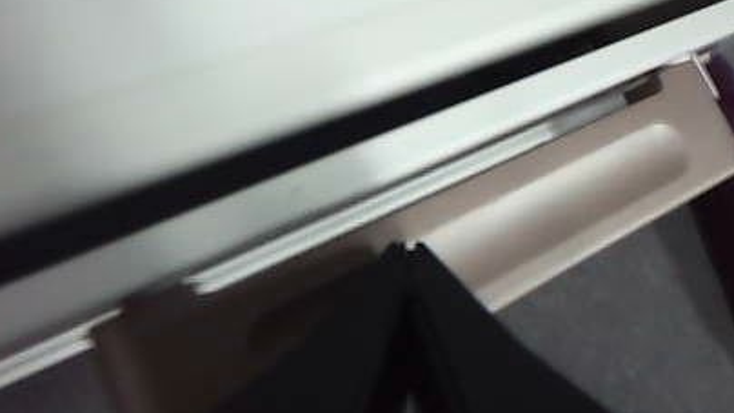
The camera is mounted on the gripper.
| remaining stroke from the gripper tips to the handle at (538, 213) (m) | 0.027 |
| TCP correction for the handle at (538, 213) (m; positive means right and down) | (+0.023, -0.001) |
